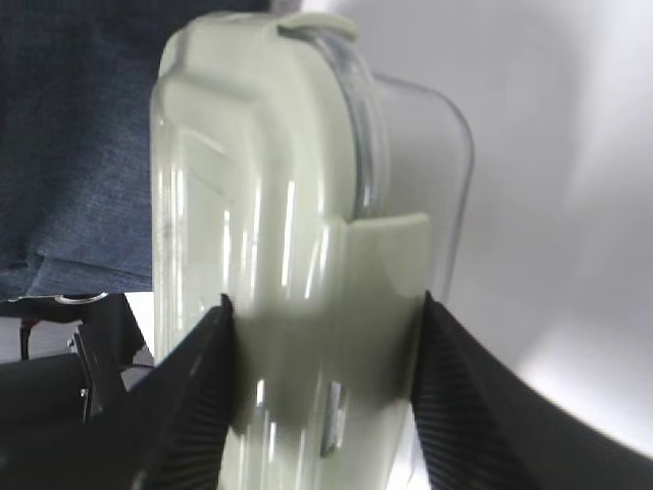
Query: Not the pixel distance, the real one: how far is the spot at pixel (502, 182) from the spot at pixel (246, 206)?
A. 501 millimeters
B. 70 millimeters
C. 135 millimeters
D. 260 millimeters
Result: B. 70 millimeters
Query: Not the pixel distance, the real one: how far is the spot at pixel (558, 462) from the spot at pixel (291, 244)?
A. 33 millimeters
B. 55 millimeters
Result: B. 55 millimeters
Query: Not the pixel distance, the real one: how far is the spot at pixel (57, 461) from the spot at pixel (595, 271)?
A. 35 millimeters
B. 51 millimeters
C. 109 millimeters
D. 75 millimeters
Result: C. 109 millimeters
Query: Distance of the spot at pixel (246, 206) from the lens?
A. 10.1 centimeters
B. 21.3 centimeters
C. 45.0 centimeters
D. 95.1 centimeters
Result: A. 10.1 centimeters
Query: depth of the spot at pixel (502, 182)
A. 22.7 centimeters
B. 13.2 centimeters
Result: B. 13.2 centimeters
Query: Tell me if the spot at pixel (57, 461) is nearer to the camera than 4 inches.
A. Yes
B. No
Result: A. Yes
